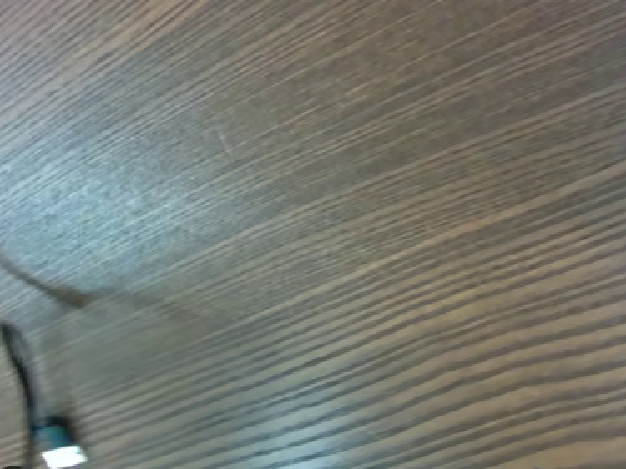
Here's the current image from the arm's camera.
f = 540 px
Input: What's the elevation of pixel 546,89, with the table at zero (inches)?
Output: 0.0 inches
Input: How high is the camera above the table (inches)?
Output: 8.5 inches
